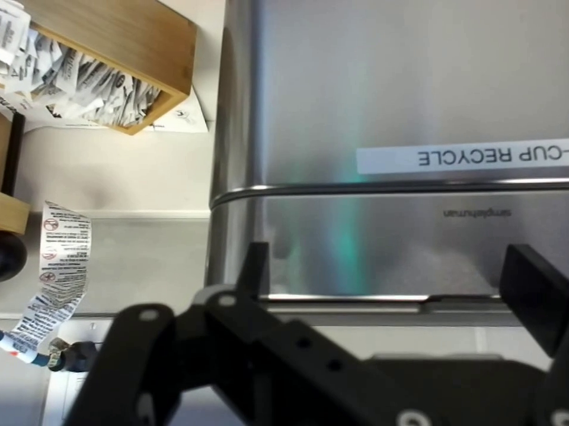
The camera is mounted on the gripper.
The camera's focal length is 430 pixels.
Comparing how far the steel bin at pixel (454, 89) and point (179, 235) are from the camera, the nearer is the steel bin at pixel (454, 89).
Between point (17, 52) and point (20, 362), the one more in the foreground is point (17, 52).
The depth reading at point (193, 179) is 0.45 m.
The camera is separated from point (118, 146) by 0.47 m.
